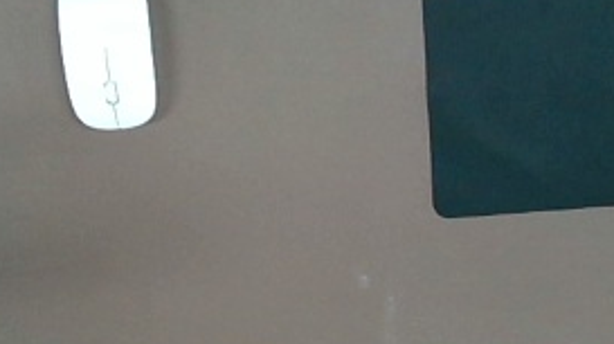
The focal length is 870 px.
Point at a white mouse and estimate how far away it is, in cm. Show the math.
Position in the image: (102, 12)
Edge pixels: (61, 48), (150, 39)
Apparent size = sqrt((150 - 61)^2 + (48 - 39)^2) = 89 px
True size ≈ 5.9 cm
Distance from the camera = focal length * true size / apparent size = 870 * 5.9 / 89 = 57.7 cm
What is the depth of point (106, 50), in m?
0.569
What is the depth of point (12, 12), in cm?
57.5
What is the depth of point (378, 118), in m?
0.583
